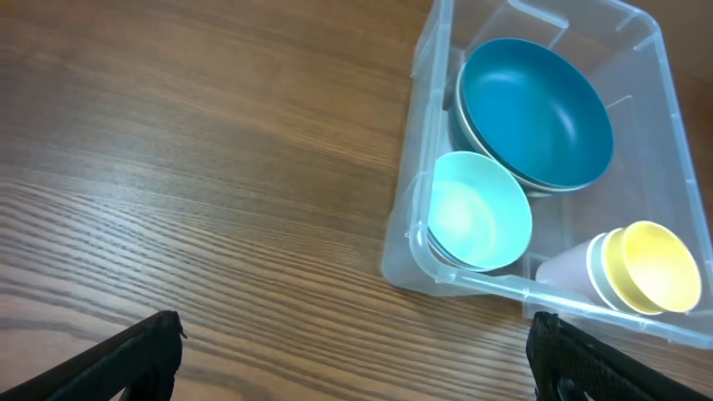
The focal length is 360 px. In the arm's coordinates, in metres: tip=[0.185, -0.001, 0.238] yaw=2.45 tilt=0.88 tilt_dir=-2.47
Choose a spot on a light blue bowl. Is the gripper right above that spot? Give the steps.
Light blue bowl: pixel (479, 215)
Going straight down, the gripper lands at: (287, 344)
Offset right in the image ≈ 0.194 m
Offset up in the image ≈ 0.134 m
Image right, in the arm's axes = (cos(yaw), sin(yaw)) = (cos(2.45), sin(2.45)) = (-0.770, 0.638)
Image up, in the arm's axes = (-sin(yaw), cos(yaw)) = (-0.638, -0.770)
Move = offset right · image right + offset up · image up = 0.194 · (-0.770, 0.638) + 0.134 · (-0.638, -0.770) = (-0.235, 0.021) m
Goal = tip + move = (0.185, -0.001) + (-0.235, 0.021) = (-0.050, 0.020) m
Length of the move = √((-0.235)² + 0.021²) = 0.236 m
Lined up (within 0.02 m)? 0.236 ≥ 0.02, so no
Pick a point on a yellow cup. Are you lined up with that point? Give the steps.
Yellow cup: pixel (652, 269)
Going straight down, the gripper lands at: (287, 344)
Offset right in the image ≈ 0.285 m
Offset up in the image ≈ 0.060 m
Image right, in the arm's axes = (cos(yaw), sin(yaw)) = (cos(2.45), sin(2.45)) = (-0.770, 0.638)
Image up, in the arm's axes = (-sin(yaw), cos(yaw)) = (-0.638, -0.770)
Move = offset right · image right + offset up · image up = 0.285 · (-0.770, 0.638) + 0.060 · (-0.638, -0.770) = (-0.258, 0.136) m
Goal = tip + move = (0.185, -0.001) + (-0.258, 0.136) = (-0.073, 0.135) m
Length of the move = √((-0.258)² + 0.136²) = 0.292 m
Lined up (within 0.02 m)? 0.292 ≥ 0.02, so no
